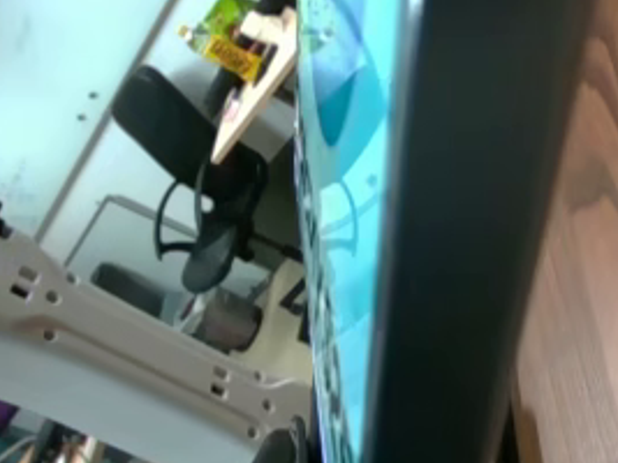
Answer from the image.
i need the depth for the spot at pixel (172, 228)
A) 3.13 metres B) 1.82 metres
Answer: A)
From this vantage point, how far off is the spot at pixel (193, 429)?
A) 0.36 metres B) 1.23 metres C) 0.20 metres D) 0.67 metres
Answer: A)
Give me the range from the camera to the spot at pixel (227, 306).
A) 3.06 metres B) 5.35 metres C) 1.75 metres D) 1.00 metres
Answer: A)
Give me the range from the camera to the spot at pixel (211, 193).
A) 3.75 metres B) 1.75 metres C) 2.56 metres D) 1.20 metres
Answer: C)
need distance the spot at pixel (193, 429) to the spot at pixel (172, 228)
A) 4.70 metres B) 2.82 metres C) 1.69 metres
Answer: B)
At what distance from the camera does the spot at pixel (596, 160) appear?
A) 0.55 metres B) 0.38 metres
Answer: A)
